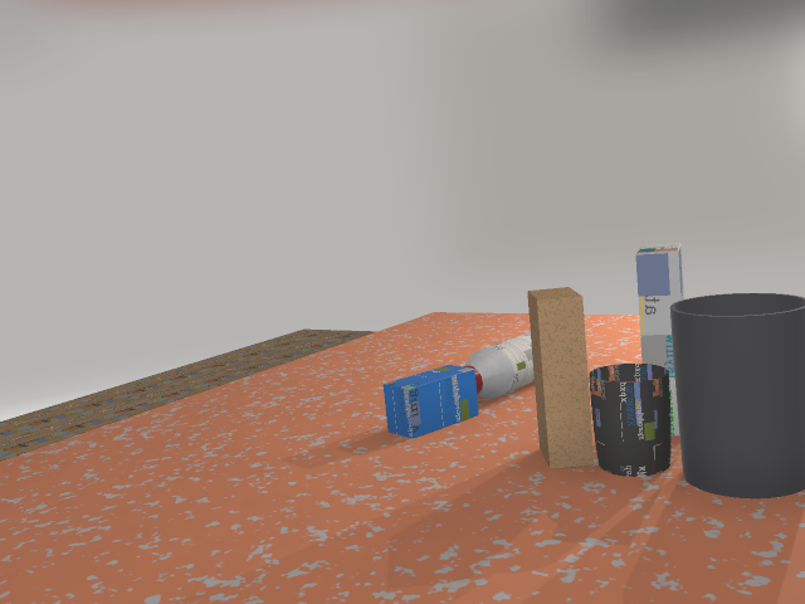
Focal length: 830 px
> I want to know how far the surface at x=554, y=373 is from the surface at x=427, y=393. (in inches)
6.0
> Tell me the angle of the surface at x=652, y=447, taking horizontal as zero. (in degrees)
87
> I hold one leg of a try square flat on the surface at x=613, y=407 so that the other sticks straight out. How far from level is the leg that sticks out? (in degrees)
1
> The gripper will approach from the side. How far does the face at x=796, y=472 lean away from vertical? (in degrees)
2
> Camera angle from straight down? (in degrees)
82
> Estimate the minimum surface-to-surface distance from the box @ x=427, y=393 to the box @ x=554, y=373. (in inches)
4.2
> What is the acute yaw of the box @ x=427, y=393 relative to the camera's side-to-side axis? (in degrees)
40
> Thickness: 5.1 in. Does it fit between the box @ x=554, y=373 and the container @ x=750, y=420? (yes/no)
No.
